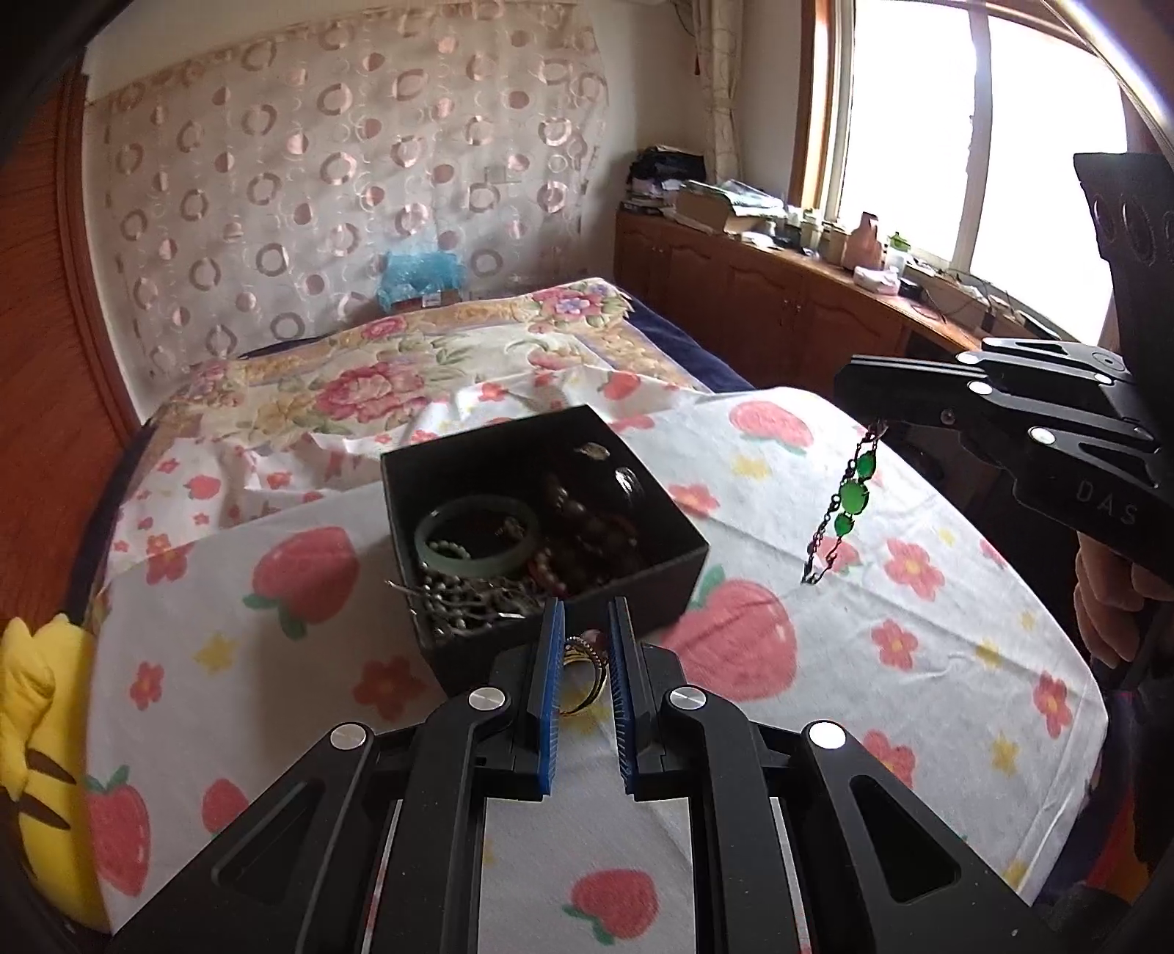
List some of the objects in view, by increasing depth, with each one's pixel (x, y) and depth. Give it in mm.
jade bangle: [509, 561], 227 mm
black box: [510, 459], 264 mm
floral blanket: [243, 441], 751 mm
pink bottle: [863, 248], 1145 mm
wooden cabinet: [777, 318], 1366 mm
cardboard box: [713, 210], 1422 mm
blue plastic bag: [406, 277], 1649 mm

